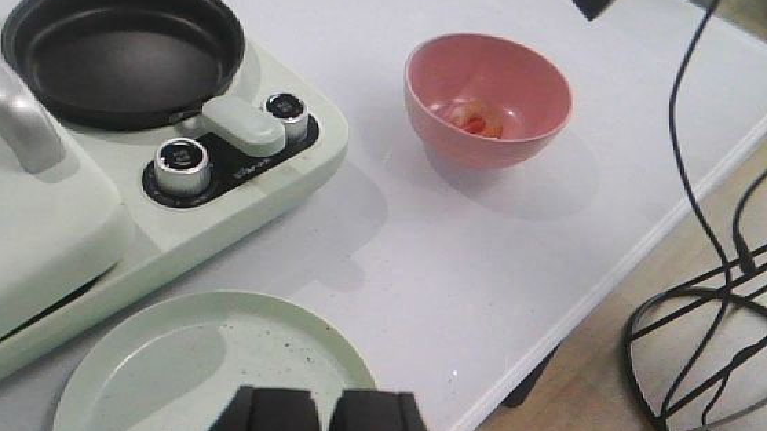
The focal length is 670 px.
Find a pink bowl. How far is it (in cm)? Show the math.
Pixel: (459, 68)
Opposite edges: (405, 101), (570, 101)
Size in the image = 570 − 405 = 165 px
Physical size ≈ 13.7 cm
Depth = focal length × physical size ÷ size in the image = 670 × 13.7 ÷ 165 = 55.6 cm
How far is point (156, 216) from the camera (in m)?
0.414
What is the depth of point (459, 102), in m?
0.587
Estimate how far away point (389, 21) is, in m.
0.673
